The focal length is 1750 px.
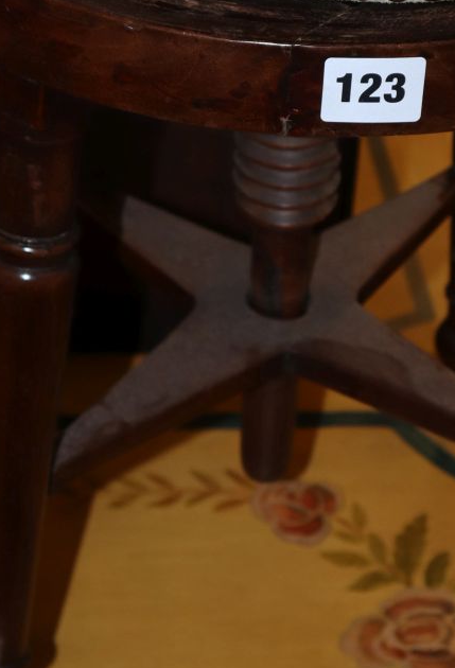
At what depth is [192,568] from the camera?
3.12 feet

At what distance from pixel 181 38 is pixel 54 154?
9 centimetres

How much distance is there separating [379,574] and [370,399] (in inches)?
6.5

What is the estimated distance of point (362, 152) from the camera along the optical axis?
4.27ft

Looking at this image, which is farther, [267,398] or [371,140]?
[371,140]

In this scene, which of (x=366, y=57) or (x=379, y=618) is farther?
(x=379, y=618)

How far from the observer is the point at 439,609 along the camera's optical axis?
3.05ft

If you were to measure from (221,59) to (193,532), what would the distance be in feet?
1.53

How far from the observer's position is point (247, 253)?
0.92 metres

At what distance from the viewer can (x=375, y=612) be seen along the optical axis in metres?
0.93

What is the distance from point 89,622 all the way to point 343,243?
24cm

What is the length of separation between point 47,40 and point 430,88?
126 millimetres

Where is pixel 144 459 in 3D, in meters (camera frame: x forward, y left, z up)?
(1.02, 0.05, -0.07)

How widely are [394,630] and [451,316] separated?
0.70 feet

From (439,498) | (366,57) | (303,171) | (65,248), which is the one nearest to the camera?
(366,57)

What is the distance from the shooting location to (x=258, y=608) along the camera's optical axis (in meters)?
0.93

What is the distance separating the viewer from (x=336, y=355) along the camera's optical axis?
0.84 meters

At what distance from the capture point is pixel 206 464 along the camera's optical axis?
102 cm

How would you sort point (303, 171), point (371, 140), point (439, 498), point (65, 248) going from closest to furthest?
1. point (65, 248)
2. point (303, 171)
3. point (439, 498)
4. point (371, 140)

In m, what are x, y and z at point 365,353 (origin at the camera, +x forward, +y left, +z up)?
(0.84, -0.07, -0.01)

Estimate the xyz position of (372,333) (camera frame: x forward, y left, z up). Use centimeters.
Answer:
(87, -7, 0)

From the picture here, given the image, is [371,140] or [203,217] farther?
[371,140]

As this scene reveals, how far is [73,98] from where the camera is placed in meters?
0.61
